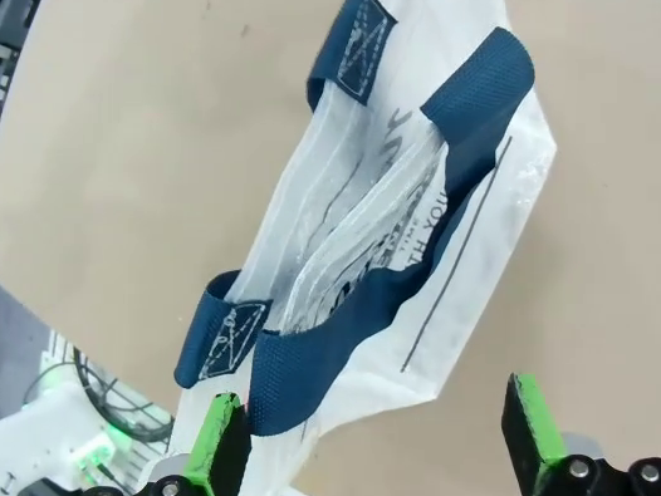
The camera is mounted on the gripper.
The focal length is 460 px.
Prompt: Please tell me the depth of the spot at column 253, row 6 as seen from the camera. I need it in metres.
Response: The distance from the camera to the spot at column 253, row 6 comes out to 0.396 metres.

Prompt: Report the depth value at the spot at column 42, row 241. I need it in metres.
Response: Looking through the camera, the spot at column 42, row 241 is about 0.485 metres away.

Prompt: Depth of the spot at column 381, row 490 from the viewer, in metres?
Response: The z-distance from the camera to the spot at column 381, row 490 is 0.409 metres.

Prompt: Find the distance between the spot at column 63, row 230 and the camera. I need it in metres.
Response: From the viewpoint of this photo, the spot at column 63, row 230 is 0.473 metres away.

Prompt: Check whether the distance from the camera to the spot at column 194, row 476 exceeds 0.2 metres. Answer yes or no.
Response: No

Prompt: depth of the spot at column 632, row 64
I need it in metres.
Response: Along the camera's viewing axis, the spot at column 632, row 64 is 0.316 metres out.

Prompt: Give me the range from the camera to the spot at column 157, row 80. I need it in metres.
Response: Relative to the camera, the spot at column 157, row 80 sits at a depth of 0.427 metres.

